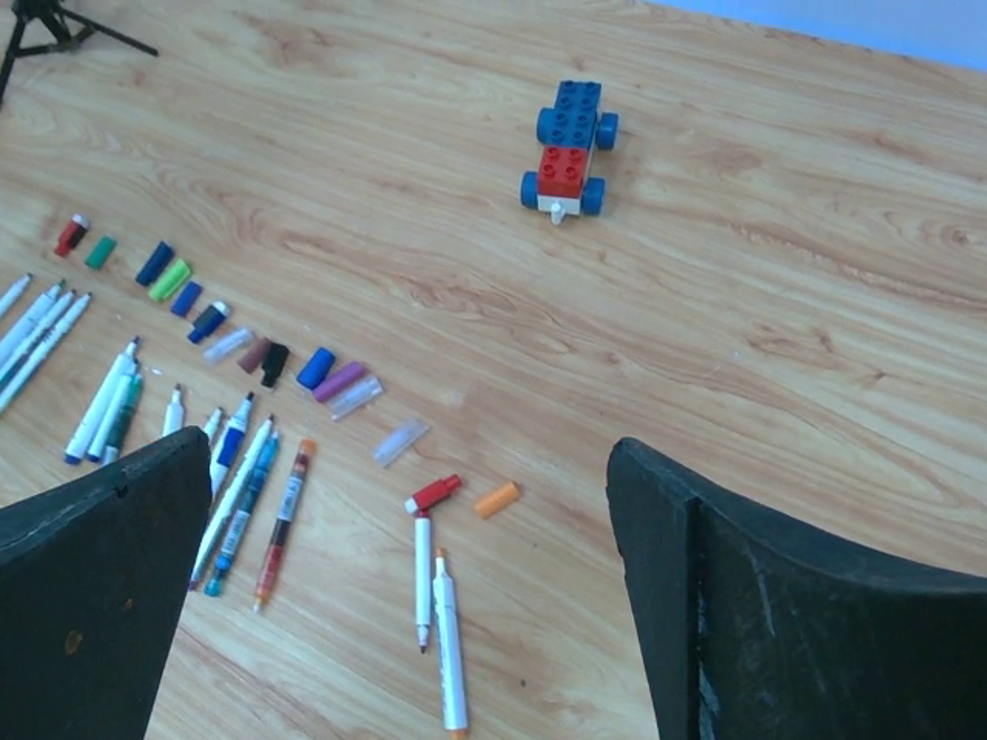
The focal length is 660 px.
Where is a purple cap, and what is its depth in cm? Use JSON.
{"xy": [338, 381], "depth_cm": 48.9}
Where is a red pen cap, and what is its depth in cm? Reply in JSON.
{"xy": [438, 489], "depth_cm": 44.3}
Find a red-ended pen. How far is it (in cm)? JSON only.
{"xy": [270, 566], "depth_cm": 44.8}
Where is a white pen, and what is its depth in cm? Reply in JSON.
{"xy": [6, 299], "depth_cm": 58.2}
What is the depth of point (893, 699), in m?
0.06
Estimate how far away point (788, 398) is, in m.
0.44
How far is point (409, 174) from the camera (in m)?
0.56
